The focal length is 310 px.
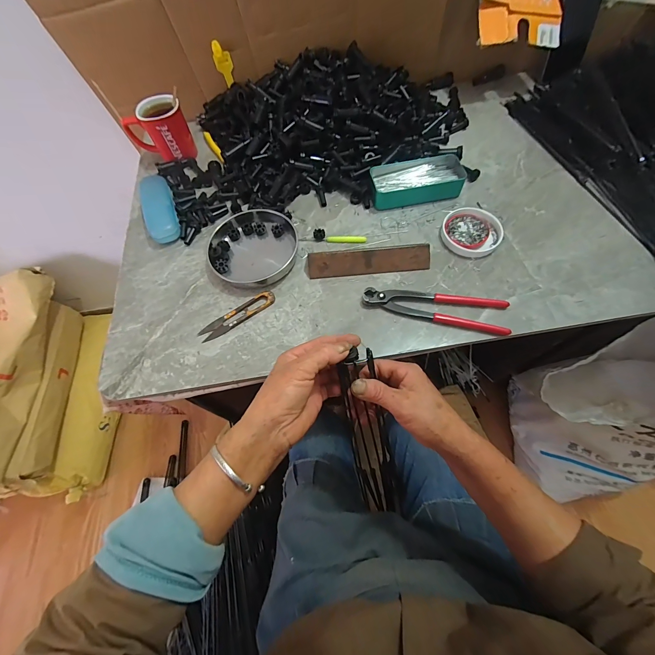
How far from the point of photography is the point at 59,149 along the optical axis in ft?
4.18

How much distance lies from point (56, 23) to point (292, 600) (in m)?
1.01

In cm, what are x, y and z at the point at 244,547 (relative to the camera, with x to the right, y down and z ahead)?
(-22.2, 58.3, 81.6)

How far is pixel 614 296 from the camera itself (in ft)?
1.45

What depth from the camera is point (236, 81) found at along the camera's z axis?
2.118 feet

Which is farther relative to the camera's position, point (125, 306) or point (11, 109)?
point (11, 109)

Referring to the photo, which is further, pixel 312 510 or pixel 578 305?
pixel 312 510

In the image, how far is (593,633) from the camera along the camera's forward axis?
246 millimetres

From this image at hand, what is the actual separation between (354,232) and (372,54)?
42.1 cm

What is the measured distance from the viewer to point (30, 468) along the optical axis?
864mm

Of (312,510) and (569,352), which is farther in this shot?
(569,352)

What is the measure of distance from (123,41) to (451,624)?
3.238ft

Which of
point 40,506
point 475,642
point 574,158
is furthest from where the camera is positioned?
point 40,506

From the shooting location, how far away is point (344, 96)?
552mm

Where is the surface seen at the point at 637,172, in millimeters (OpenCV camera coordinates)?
(518, -258, 512)

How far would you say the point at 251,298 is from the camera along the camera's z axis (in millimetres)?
460

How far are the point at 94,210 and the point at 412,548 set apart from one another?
70.26 inches

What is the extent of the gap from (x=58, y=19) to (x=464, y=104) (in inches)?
30.99

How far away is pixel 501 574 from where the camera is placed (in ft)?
1.33

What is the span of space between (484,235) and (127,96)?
77.6 cm

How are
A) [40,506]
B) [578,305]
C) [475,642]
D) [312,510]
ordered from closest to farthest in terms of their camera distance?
[475,642]
[578,305]
[312,510]
[40,506]

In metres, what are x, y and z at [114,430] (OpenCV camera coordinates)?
(-0.796, 0.385, 1.148)

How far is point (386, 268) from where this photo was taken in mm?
468
